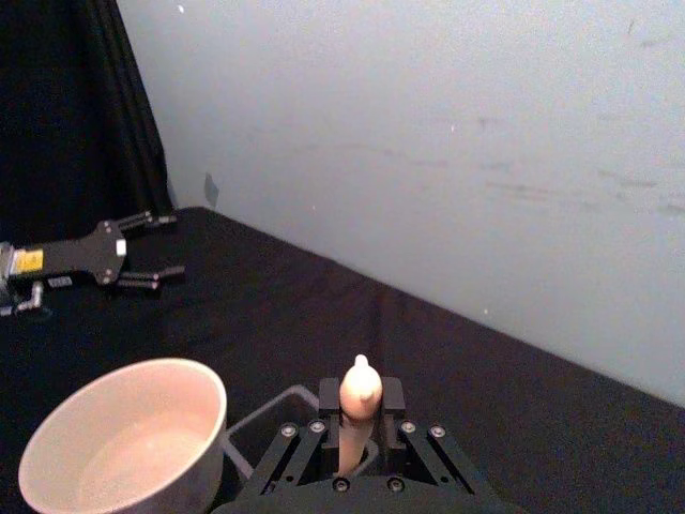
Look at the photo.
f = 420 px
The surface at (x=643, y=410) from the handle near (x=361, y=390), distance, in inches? Approx. 12.8 in.
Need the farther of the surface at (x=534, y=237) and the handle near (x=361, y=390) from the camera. The surface at (x=534, y=237).
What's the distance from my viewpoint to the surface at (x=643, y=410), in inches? Approx. 13.6 in.
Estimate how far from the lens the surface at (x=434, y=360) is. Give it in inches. Approx. 16.7 in.
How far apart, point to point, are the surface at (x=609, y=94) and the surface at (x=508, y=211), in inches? Approx. 5.0 in.
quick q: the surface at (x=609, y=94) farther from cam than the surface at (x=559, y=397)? No.
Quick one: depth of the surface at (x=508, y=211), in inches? Approx. 16.0 in.
